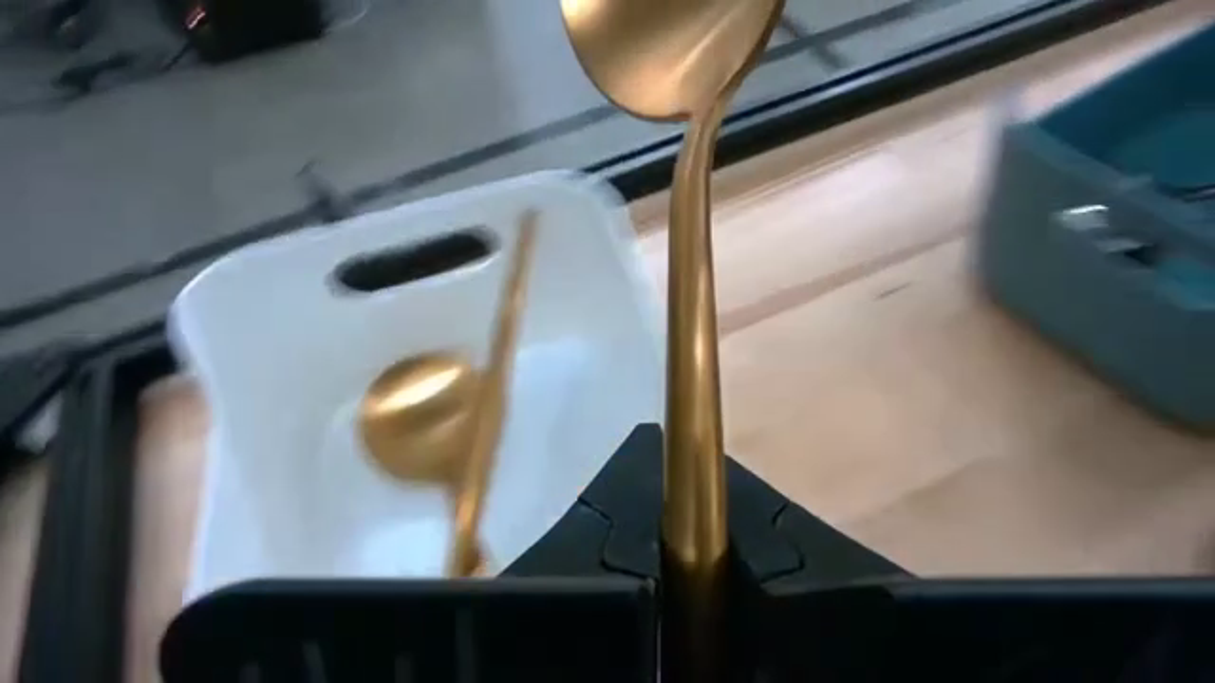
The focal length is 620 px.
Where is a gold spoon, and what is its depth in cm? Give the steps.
Position in the image: (431, 406)
Edges: (380, 375), (504, 395)
Size in pixels = √((504 − 380)² + (395 − 375)²) = 126 px
Actual size ≈ 4.7 cm
Distance from the camera = focal length × actual size ÷ size in pixels = 620 × 4.7 ÷ 126 = 23.1 cm
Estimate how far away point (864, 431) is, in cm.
22.7
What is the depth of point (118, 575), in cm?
21.5
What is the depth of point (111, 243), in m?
1.744
